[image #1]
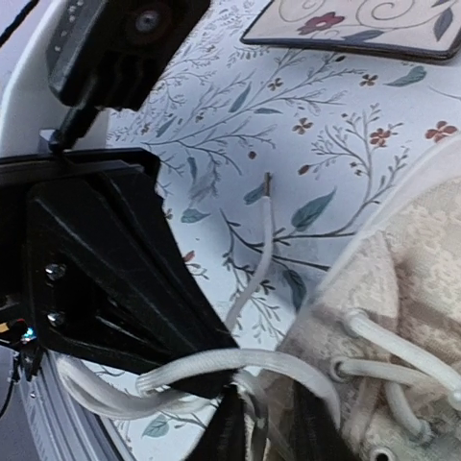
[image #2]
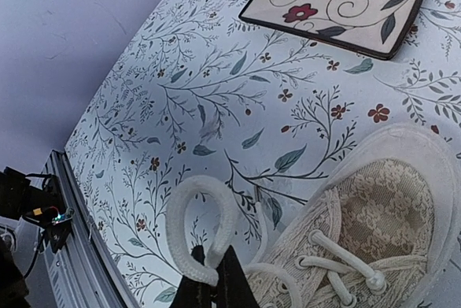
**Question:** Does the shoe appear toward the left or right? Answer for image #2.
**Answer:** right

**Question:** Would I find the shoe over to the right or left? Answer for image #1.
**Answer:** right

